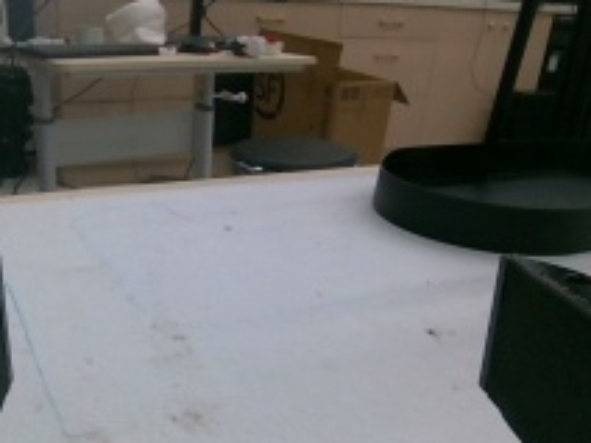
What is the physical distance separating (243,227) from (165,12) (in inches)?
62.86

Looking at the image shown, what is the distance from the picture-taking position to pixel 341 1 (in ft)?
8.456

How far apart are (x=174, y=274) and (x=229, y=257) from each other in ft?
0.142

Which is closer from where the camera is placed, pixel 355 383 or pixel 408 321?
pixel 355 383

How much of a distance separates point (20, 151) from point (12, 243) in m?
2.144

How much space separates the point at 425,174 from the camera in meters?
0.540

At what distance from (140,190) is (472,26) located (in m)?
2.720

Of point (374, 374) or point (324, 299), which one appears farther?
point (324, 299)

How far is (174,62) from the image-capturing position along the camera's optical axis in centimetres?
159.4

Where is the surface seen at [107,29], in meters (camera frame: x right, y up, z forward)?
(-0.563, 0.575, 1.767)

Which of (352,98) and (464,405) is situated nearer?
(464,405)

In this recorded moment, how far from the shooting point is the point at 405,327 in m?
0.300

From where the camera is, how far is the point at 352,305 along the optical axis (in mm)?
318

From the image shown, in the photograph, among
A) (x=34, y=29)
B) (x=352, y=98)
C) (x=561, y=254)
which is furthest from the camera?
(x=352, y=98)

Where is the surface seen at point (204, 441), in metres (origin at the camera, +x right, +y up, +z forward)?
(-0.031, -0.075, 0.199)

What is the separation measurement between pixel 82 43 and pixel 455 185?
148.4 cm

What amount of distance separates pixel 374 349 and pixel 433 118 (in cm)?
280.9

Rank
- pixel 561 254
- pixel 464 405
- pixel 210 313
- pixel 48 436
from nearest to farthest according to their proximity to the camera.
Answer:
1. pixel 48 436
2. pixel 464 405
3. pixel 210 313
4. pixel 561 254

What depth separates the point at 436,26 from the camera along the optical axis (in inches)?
111.21

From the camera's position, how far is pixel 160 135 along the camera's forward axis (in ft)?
7.472

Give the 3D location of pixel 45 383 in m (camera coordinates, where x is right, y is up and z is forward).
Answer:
(-0.096, -0.062, 0.218)

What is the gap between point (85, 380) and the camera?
22.3cm

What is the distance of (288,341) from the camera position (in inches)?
10.78
